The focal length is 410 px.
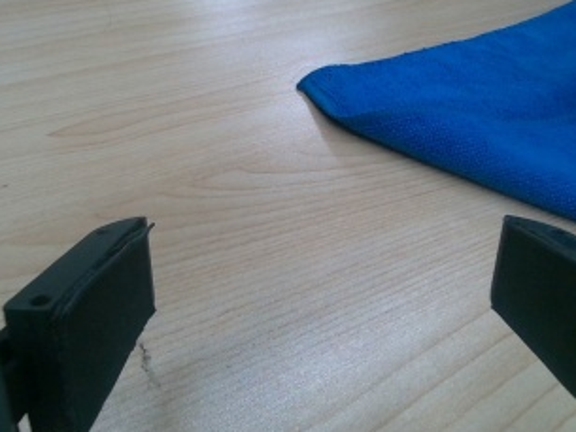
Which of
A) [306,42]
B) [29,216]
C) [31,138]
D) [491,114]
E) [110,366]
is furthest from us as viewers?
[306,42]

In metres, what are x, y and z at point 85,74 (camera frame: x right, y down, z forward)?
(-0.108, -0.076, 0.215)

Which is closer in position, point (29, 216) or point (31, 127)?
point (29, 216)

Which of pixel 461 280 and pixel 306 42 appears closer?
pixel 461 280

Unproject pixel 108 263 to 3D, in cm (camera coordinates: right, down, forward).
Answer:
(-3.4, 0.9, 7.6)

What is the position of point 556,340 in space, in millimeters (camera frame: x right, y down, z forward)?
(52, 24, 81)

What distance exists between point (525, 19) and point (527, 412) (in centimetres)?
29.9

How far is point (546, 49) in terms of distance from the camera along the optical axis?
273mm

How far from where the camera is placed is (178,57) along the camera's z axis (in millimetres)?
233

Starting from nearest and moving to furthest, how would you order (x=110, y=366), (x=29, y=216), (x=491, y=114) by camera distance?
(x=110, y=366), (x=29, y=216), (x=491, y=114)

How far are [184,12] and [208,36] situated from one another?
3.4 centimetres

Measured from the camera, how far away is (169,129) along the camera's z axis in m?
0.195

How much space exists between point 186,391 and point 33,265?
2.87 inches

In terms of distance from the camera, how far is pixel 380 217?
0.577 feet

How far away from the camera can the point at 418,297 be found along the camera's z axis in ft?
0.506

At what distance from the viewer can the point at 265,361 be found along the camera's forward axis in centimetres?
13.3

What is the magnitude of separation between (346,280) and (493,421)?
64 mm

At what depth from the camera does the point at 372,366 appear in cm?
13.6

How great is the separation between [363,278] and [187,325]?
67mm

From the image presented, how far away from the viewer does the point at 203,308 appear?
0.465 feet

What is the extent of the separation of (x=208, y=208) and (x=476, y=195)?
12.2cm

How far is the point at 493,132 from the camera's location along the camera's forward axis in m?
0.206

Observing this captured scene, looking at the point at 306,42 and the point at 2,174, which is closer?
the point at 2,174
